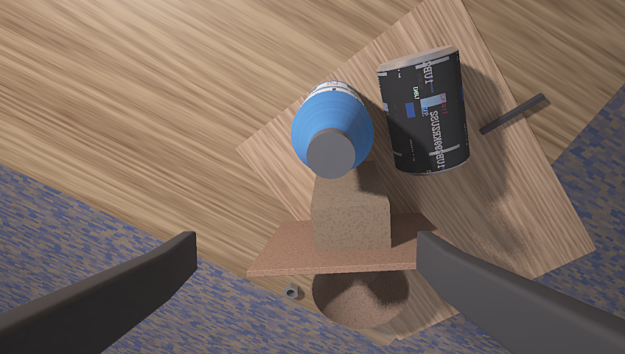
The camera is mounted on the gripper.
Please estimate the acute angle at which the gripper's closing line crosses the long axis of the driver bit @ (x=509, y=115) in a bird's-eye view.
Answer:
around 36°
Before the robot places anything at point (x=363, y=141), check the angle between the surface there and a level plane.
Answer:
around 61°
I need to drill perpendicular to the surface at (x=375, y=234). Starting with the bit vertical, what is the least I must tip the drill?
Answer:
around 0°
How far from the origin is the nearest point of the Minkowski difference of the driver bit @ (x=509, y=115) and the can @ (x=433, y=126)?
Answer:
around 33 millimeters
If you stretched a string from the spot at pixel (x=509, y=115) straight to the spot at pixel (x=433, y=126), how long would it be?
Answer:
around 119 millimeters
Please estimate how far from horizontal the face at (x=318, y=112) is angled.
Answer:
around 61°
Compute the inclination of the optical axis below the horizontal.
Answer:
around 68°
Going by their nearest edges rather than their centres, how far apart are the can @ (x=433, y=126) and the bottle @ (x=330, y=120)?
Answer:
around 19 millimeters
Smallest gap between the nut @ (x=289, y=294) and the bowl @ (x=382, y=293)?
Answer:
around 44 millimeters
